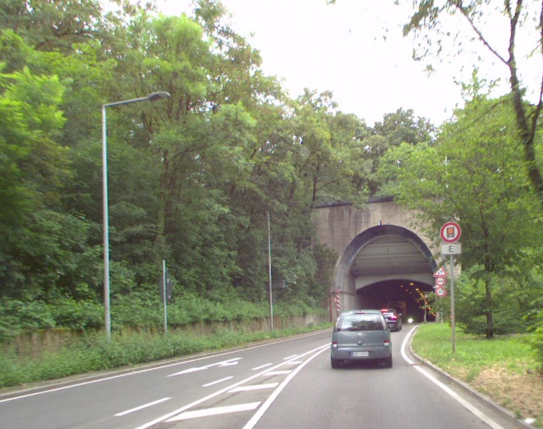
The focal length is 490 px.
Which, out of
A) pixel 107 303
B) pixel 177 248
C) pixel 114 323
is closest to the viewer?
pixel 114 323

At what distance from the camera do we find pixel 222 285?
29.3 meters

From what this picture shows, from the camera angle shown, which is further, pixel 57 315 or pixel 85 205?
pixel 85 205

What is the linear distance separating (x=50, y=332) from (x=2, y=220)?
3407 millimetres

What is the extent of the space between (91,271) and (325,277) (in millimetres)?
35652

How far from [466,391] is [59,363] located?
10296 mm

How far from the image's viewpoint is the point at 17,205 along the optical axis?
47.5 feet

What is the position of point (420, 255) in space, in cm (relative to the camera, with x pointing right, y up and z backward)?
(1692, -449, -5305)

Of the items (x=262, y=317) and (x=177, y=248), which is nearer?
(x=177, y=248)

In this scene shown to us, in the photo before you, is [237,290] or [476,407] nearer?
[476,407]

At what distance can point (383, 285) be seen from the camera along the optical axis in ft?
211

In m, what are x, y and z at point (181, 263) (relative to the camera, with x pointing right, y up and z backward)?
(-4.56, -2.69, -26.46)

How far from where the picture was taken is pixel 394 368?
12.1 m

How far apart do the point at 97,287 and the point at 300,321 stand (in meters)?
22.3

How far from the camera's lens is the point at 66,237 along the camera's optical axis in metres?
17.8

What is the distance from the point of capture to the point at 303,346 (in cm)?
2159

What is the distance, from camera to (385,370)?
1181 centimetres

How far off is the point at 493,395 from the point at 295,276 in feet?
97.5

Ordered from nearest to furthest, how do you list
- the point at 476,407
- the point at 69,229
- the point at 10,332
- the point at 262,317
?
the point at 476,407 < the point at 10,332 < the point at 69,229 < the point at 262,317

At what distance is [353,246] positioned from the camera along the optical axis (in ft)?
173

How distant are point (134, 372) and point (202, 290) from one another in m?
13.1

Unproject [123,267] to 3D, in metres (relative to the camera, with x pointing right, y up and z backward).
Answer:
(-6.30, -2.46, -22.51)

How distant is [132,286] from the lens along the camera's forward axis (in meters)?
20.9
